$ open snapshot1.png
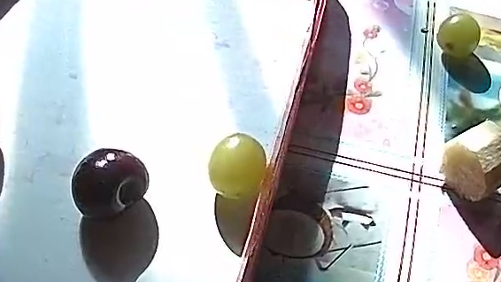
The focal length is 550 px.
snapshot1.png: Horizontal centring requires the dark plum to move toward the right.
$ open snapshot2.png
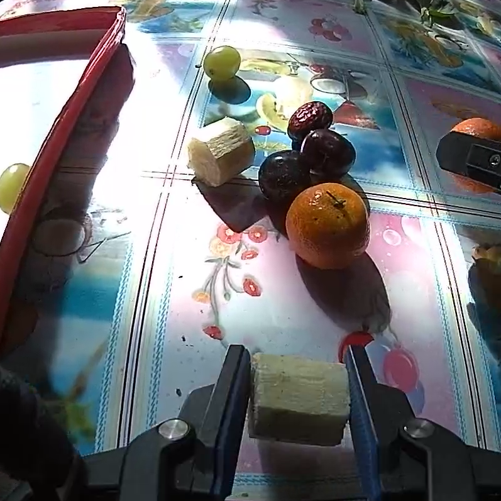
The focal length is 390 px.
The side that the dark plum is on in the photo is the right.
